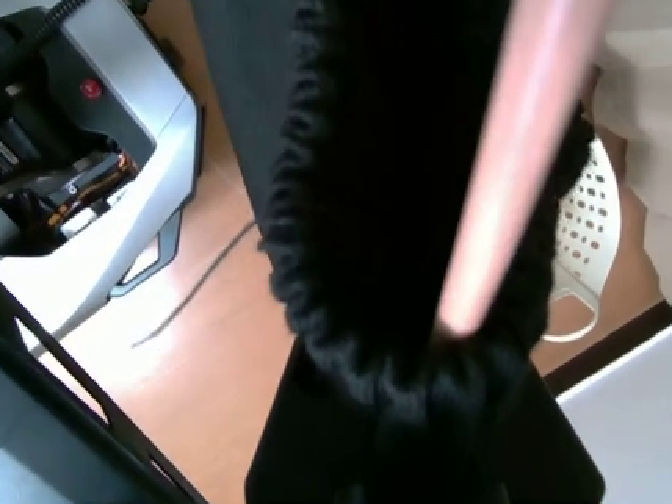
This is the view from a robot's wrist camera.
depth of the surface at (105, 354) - 1.189 m
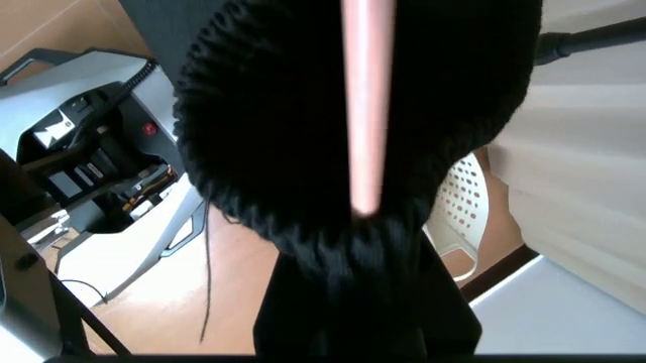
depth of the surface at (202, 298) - 1.210 m
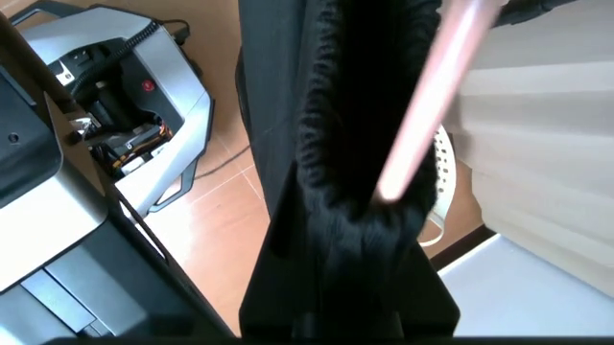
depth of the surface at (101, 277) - 0.249 m
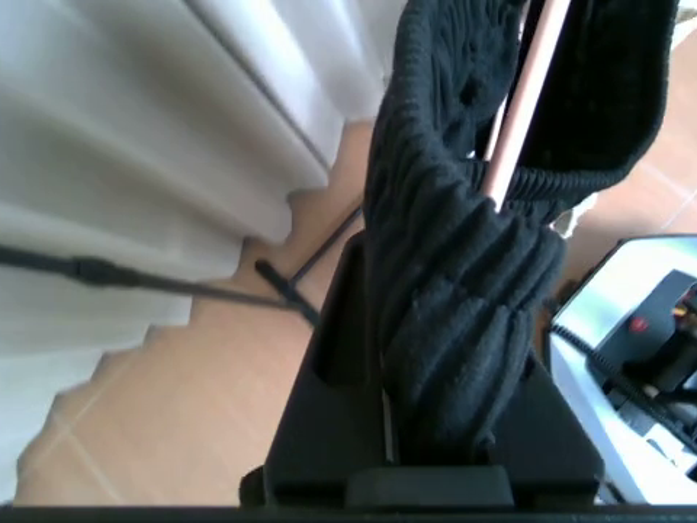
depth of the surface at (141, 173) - 0.811 m
